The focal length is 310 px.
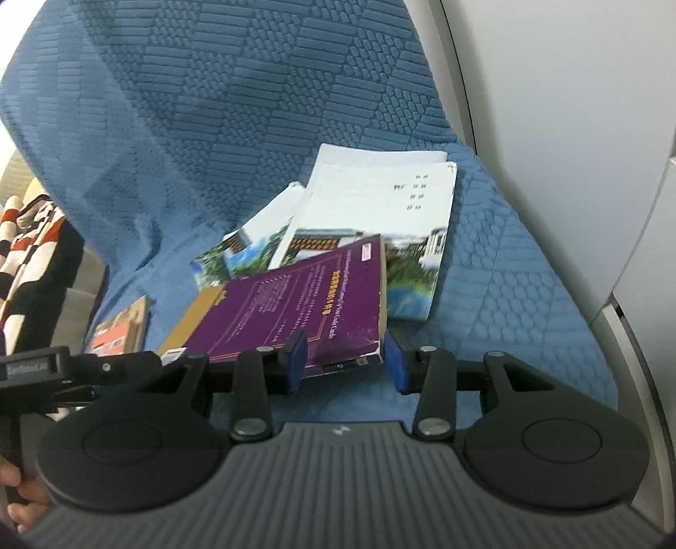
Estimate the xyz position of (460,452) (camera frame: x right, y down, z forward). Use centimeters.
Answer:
(2.2, 3.6, 4.9)

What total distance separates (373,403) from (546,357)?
132 millimetres

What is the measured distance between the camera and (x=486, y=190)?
0.29 metres

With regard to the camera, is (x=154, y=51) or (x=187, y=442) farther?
(x=154, y=51)

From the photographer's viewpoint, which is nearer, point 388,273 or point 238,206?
point 388,273

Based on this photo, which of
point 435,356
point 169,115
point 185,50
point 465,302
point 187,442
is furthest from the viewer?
point 169,115

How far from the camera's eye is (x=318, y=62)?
309 millimetres

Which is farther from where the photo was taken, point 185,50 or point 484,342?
point 185,50

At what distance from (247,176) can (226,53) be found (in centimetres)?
17.1

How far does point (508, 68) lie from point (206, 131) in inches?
15.06

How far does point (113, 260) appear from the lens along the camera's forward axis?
547mm

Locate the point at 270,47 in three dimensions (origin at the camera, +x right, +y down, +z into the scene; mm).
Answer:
(-82, -242, 288)

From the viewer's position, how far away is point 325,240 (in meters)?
0.33

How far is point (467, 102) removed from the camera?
17.47 inches

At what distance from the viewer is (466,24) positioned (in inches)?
11.89

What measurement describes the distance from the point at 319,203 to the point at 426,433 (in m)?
0.33

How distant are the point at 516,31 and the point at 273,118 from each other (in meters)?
0.31

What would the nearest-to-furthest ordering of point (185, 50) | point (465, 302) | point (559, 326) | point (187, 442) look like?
point (187, 442)
point (559, 326)
point (465, 302)
point (185, 50)

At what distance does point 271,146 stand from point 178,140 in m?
0.13

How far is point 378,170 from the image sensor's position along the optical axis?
37.1 centimetres

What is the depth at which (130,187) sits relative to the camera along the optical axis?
0.44m

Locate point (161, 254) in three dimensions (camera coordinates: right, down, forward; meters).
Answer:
(-0.330, -0.013, 0.502)

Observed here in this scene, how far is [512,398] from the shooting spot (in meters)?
0.06
